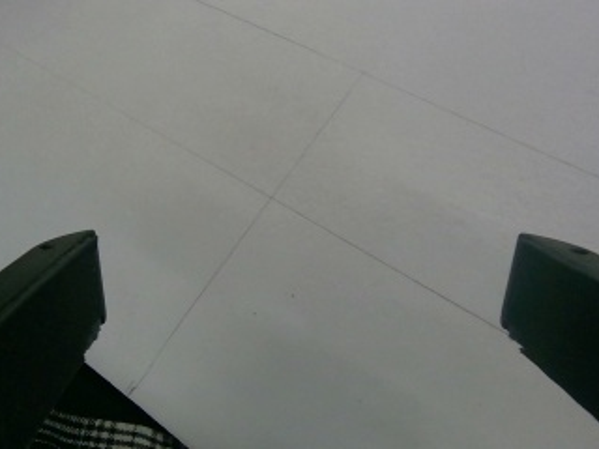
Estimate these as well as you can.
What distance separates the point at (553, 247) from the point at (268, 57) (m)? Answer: I'd say 0.195 m.
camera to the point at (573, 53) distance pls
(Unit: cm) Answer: Maybe 23.9 cm.
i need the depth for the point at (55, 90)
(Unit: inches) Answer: That's 8.9 in.
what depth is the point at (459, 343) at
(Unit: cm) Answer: 17.9 cm.
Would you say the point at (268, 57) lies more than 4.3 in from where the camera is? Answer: yep
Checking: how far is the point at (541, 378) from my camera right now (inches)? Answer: Somewhere near 6.9 in.
